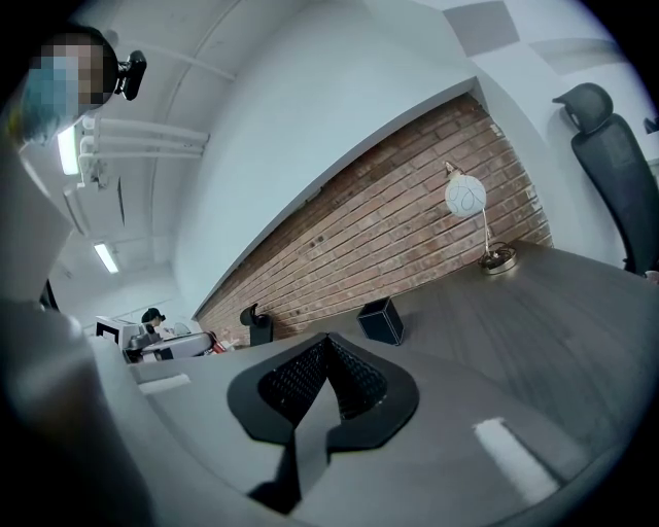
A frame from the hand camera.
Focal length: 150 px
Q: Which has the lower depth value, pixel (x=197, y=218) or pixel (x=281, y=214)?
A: pixel (x=281, y=214)
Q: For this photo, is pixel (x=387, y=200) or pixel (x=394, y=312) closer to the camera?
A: pixel (x=394, y=312)
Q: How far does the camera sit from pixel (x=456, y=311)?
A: 0.356 meters
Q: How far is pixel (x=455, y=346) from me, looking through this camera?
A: 0.256 meters
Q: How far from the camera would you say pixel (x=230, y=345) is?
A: 1.492 meters
